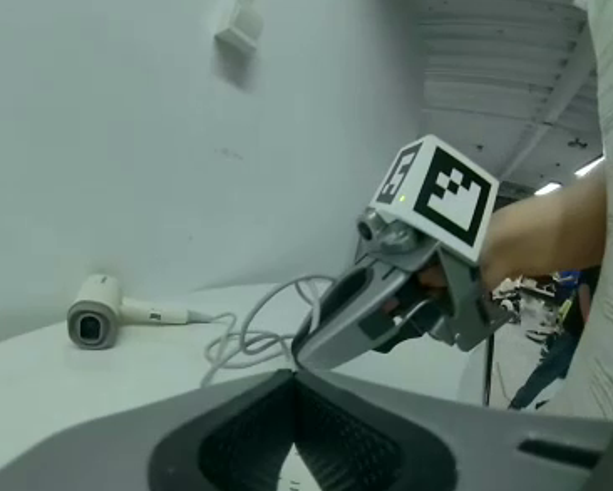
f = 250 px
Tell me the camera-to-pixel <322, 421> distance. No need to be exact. 8 cm, roughly.
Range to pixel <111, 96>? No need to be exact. Looks like 29 cm.
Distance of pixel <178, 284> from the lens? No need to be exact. Approximately 48 cm.
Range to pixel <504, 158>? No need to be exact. 346 cm, roughly.
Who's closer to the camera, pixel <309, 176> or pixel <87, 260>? Pixel <87, 260>, I think.
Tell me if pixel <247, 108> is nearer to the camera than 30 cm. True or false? False
